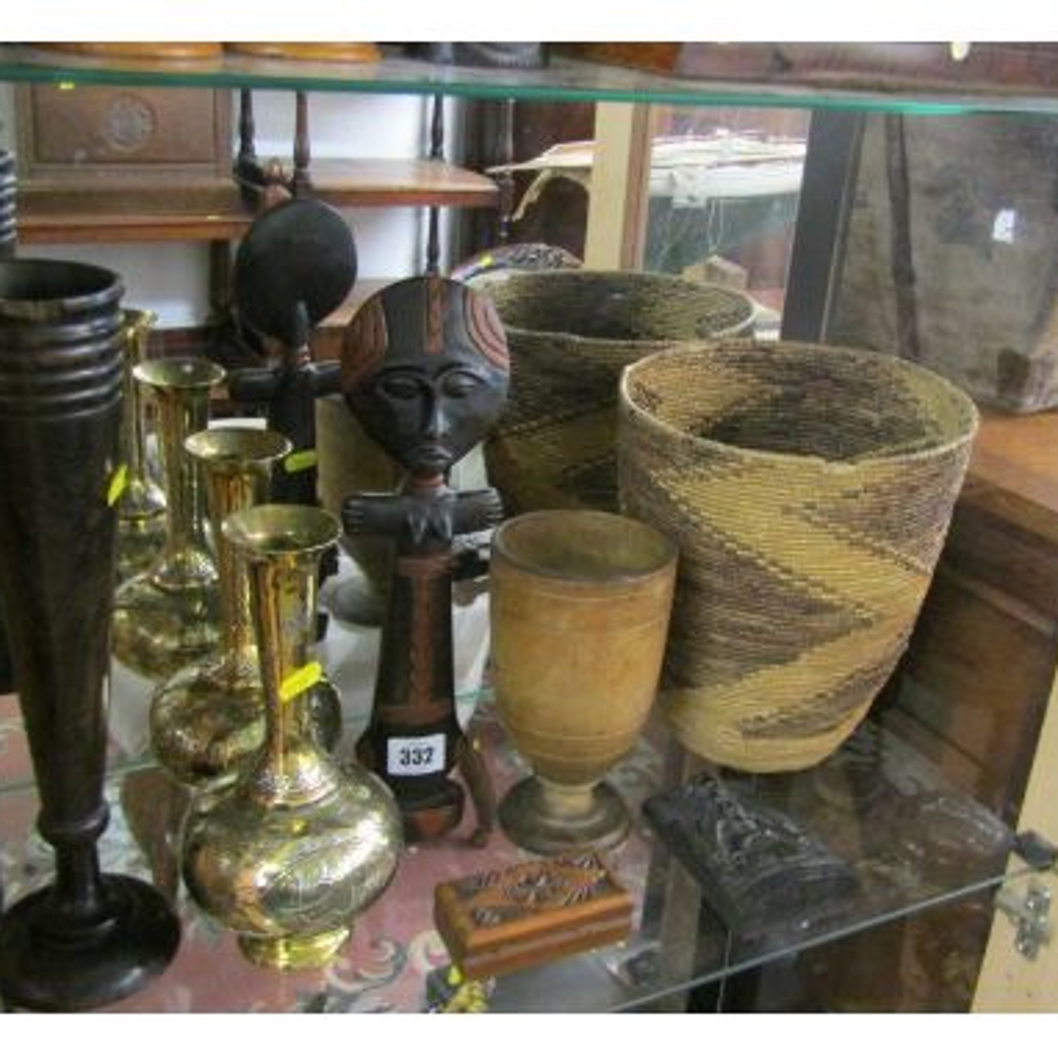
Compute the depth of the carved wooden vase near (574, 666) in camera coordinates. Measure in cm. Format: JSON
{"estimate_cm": 100.3}
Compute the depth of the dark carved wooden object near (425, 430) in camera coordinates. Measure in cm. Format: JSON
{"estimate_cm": 99.3}
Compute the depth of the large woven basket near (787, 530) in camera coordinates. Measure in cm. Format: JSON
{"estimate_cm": 99.3}
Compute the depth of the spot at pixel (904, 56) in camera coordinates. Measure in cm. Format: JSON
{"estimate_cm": 98.2}
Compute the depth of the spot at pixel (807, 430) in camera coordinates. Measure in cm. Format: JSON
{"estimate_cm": 116.1}
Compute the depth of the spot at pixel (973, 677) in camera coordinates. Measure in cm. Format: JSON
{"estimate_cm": 120.7}
